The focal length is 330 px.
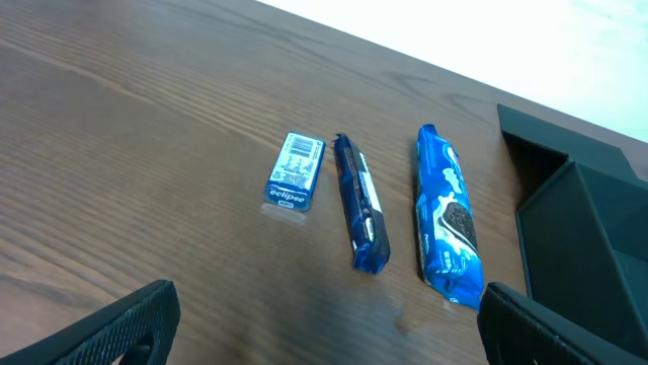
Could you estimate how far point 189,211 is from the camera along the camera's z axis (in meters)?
0.260

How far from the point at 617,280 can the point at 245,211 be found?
0.264m

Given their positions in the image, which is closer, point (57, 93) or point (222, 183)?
point (222, 183)

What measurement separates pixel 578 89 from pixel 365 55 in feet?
1.186

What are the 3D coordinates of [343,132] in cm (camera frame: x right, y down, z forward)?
(1.9, -5.8, 37.6)

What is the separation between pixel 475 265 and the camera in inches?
9.33

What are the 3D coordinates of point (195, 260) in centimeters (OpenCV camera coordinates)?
(-9.4, 5.5, 23.4)

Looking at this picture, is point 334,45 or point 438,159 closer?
point 438,159

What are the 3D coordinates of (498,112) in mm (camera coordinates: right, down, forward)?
(261, -108, 497)

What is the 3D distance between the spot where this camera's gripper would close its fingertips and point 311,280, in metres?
0.154

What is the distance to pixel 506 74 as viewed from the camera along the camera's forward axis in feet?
1.821

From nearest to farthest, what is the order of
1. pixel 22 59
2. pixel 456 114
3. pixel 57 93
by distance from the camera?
pixel 57 93 < pixel 22 59 < pixel 456 114

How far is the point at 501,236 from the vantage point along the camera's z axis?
1.048 feet

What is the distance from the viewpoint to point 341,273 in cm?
25.3

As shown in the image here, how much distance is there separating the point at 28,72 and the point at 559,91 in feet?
2.391

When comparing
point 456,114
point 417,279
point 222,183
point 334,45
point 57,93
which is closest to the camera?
point 417,279

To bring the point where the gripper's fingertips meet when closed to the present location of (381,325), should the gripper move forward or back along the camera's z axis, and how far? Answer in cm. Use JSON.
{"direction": "forward", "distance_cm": 13.7}

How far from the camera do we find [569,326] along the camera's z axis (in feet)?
0.220

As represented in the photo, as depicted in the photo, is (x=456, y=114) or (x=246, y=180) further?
(x=456, y=114)

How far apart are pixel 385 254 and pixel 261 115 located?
0.207 meters

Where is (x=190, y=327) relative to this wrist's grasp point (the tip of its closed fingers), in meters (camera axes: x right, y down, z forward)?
(-0.084, 0.056, 0.108)

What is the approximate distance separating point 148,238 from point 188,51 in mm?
282

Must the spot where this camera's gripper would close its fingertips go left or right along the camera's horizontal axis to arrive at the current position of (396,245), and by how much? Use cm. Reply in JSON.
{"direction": "right", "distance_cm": 6.1}

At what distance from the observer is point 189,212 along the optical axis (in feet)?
0.852

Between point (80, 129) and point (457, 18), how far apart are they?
0.537 meters

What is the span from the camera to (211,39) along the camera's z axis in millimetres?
453

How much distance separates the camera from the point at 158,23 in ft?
1.472
